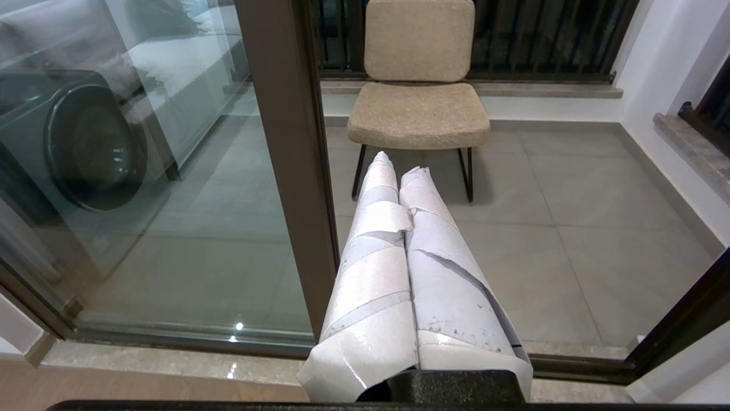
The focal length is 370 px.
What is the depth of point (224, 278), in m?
1.03
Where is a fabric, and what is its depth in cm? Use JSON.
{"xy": [417, 117], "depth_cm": 175.4}
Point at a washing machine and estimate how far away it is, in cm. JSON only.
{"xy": [84, 153], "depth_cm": 76.9}
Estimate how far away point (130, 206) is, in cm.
86.6
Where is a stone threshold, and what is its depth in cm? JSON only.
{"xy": [690, 144], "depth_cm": 169.1}
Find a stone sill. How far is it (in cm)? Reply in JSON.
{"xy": [490, 89], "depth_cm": 223.8}
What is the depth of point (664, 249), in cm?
162.1
